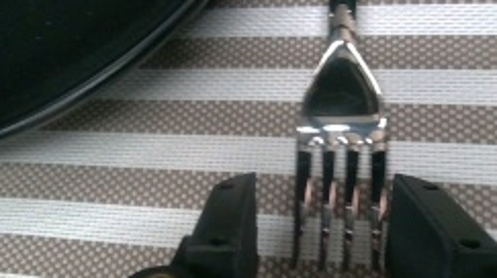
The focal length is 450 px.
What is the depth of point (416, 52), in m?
0.128
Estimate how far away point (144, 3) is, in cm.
12.8
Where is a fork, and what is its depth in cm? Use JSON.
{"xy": [342, 119], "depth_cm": 11.8}
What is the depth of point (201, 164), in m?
0.129
